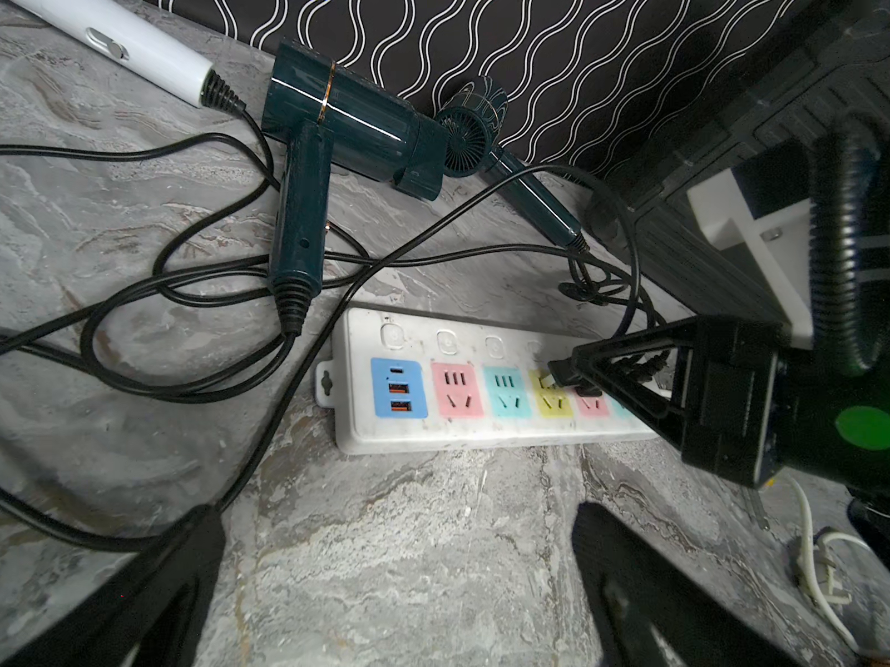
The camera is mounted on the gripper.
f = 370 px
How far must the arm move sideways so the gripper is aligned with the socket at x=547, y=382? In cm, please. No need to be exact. right by 11
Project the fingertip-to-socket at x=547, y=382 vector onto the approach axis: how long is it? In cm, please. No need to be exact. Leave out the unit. 16
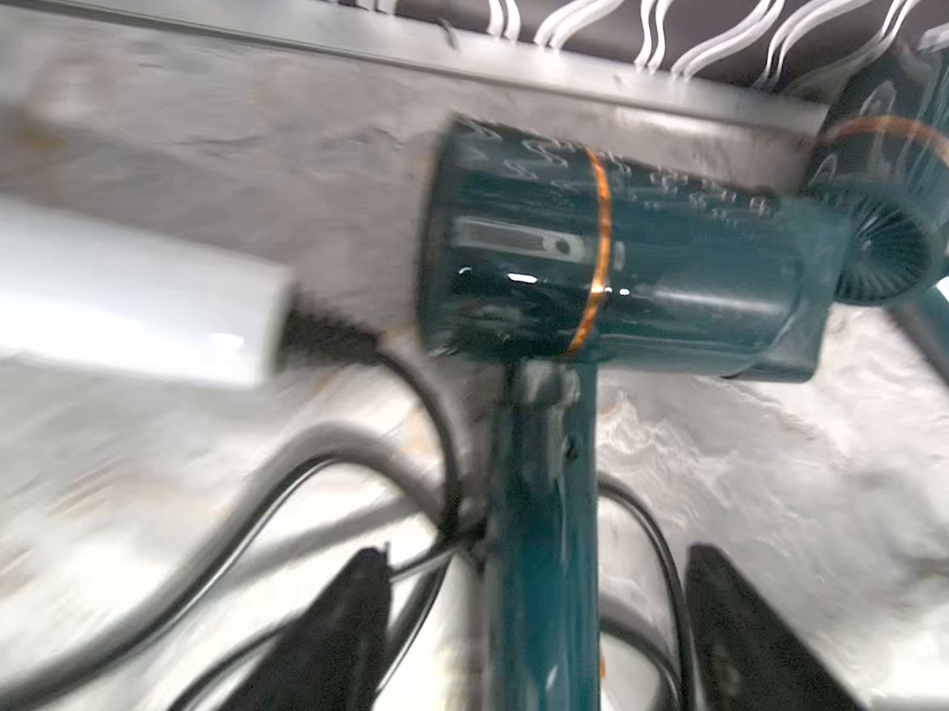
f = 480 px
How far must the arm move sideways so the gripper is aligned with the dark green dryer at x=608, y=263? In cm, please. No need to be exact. right by 2
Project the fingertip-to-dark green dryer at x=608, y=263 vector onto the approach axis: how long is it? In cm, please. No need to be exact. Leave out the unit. 7
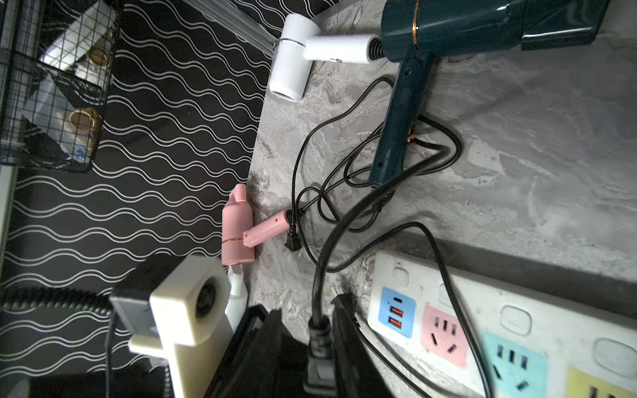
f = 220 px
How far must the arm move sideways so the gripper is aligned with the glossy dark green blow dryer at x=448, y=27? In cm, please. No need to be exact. right by 12
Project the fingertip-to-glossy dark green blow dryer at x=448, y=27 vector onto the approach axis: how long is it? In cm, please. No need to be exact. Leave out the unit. 19
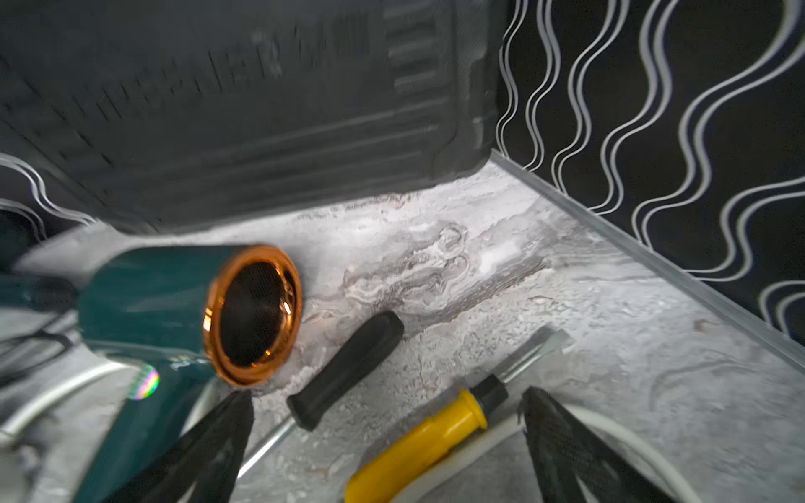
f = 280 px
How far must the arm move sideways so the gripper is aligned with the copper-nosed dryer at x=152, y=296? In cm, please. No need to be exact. left by 13
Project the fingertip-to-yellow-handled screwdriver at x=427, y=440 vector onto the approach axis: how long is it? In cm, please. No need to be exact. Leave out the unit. 2
